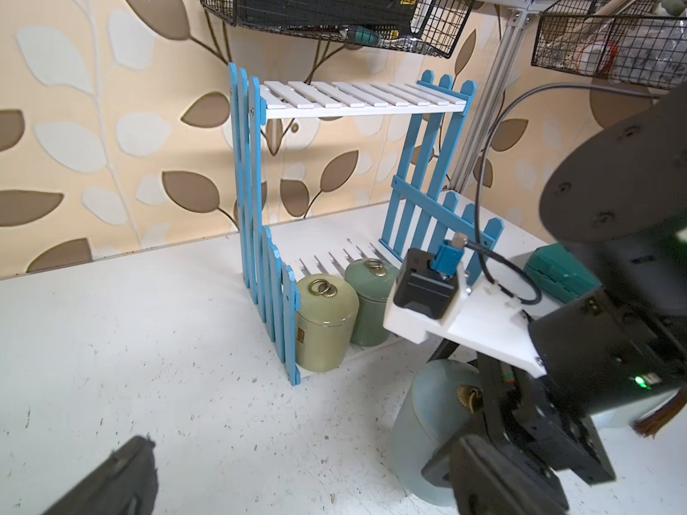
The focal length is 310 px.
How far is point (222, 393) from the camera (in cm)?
37.2
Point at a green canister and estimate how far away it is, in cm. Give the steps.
Pixel: (327, 315)
Endpoints: (297, 322), (354, 324)
Apparent span = sqrt((354 - 297)^2 + (324 - 322)^2) = 57 px
Actual span ≈ 6.4 cm
Depth = focal length * actual span / apparent span = 310 * 6.4 / 57 = 34.8 cm
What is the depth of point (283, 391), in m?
0.381
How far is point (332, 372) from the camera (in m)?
0.408
